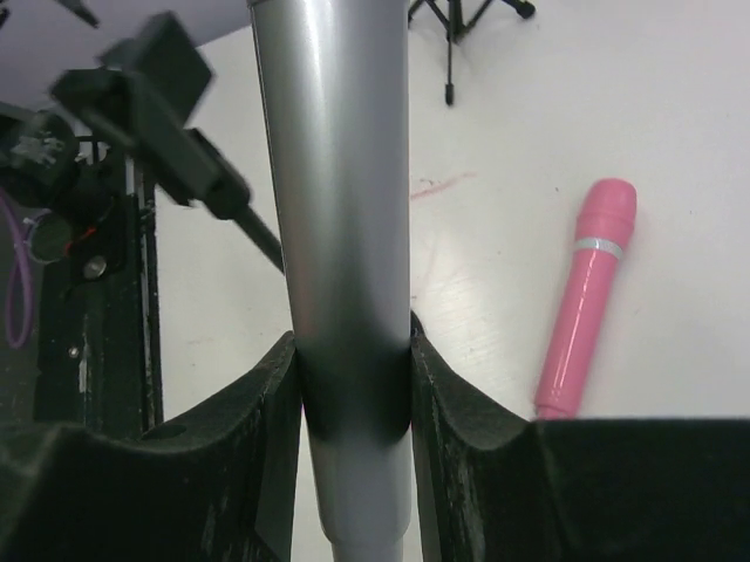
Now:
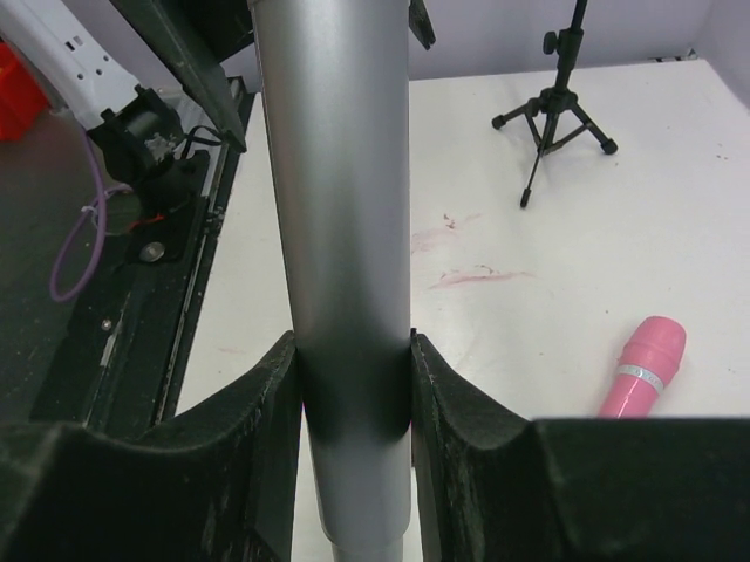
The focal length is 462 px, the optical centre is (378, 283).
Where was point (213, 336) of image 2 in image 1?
[178, 332]
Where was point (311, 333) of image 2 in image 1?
on the gripper
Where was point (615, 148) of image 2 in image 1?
[533, 9]
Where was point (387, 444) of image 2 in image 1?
moved
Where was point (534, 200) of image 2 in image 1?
[460, 94]
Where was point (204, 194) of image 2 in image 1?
[129, 193]
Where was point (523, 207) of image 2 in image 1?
[450, 105]
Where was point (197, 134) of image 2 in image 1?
[99, 132]
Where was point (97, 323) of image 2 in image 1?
[65, 353]
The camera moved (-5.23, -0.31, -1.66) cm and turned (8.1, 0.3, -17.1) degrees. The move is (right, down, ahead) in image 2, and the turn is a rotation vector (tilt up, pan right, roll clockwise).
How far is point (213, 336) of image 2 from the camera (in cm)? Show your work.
Match in image 1: (178, 332)
Lens distortion: small
Without the rotation = (178, 332) rotated by (-8.1, -0.3, 17.1) degrees = (156, 335)
Disparity in x = 156 - 213 = -57 px
Pixels from centre = 156 - 378 = -222 px
Depth = (focal length * move right - pixels from centre * move ahead) / disparity = (462 * (-5.23) - (-222) * (-1.66)) / (-57) = (-2416.26 - 368.52) / (-57) = -2784.78 / (-57) = 48.9 cm
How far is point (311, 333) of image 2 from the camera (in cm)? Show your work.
Match in image 1: it moves with the camera, so can't triangulate
Estimated depth ≈ 11.7 cm
